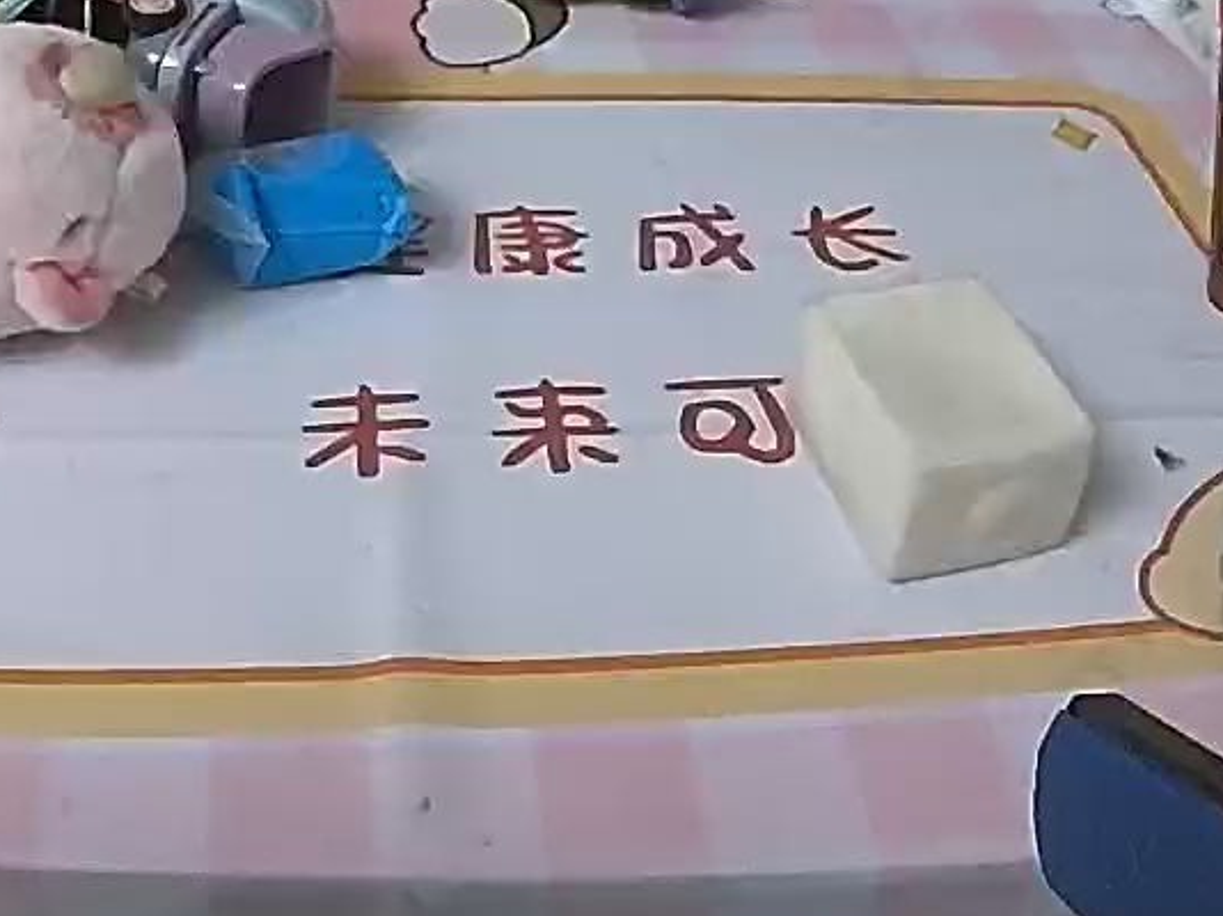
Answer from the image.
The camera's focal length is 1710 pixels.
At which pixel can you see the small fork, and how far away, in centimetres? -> I can't tell, because I don't see any small fork.
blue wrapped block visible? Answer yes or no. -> Yes.
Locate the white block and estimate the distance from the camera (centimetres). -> column 947, row 420, 30.3 centimetres
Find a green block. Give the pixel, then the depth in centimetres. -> There isn't a green block in this view.
